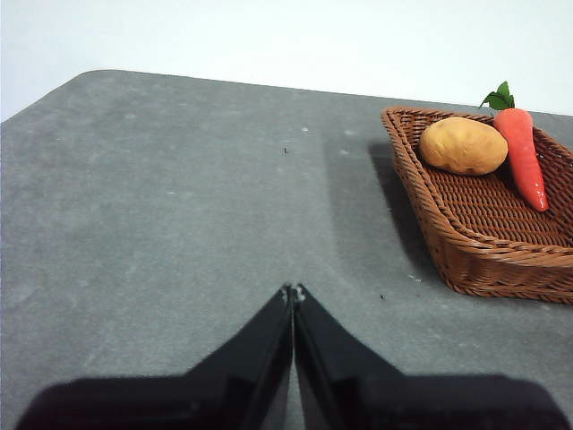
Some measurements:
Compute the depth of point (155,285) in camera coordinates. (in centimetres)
28.7
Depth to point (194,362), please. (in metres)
0.239
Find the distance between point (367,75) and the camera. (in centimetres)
73.2
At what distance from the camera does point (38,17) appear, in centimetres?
66.2
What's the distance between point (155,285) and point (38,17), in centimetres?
61.7
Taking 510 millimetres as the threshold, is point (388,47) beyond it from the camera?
Yes
